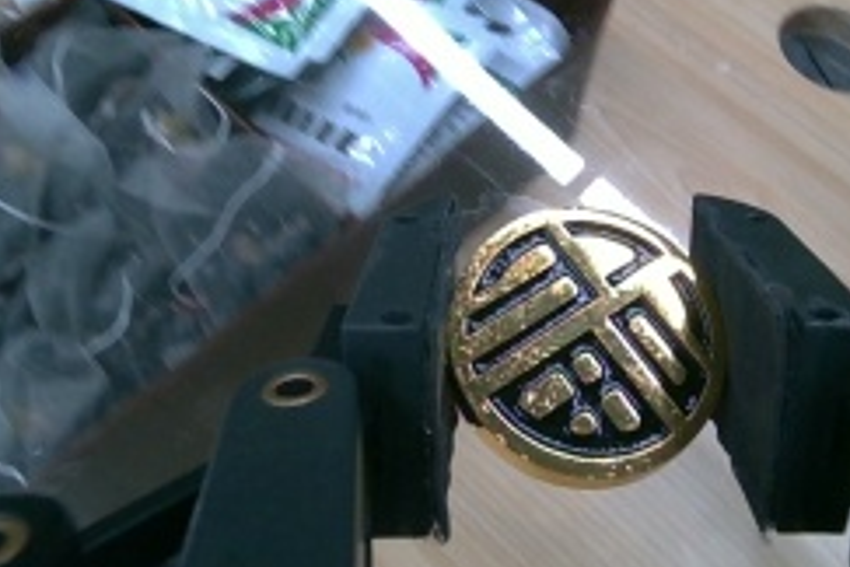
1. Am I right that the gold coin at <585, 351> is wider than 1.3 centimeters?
Yes.
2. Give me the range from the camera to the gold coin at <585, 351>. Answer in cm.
9.0 centimeters.
